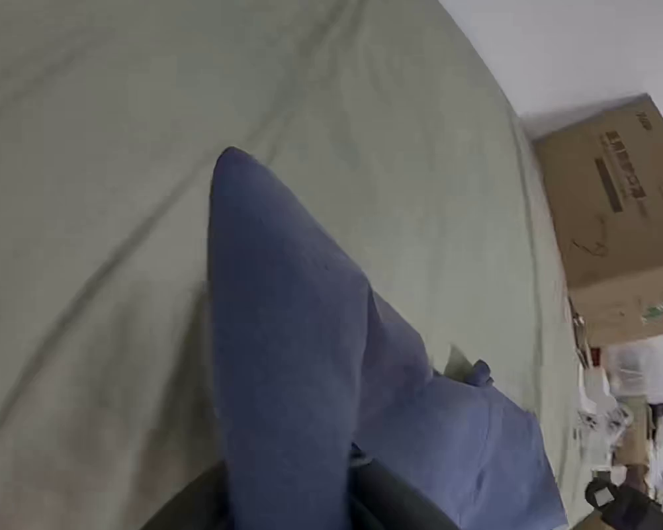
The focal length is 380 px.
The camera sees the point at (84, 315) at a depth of 0.110 m.
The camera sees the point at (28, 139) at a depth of 0.107 m.
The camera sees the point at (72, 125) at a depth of 0.121 m.
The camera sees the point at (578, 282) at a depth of 0.899 m.
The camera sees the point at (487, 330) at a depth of 0.365 m.
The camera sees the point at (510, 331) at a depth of 0.422 m.
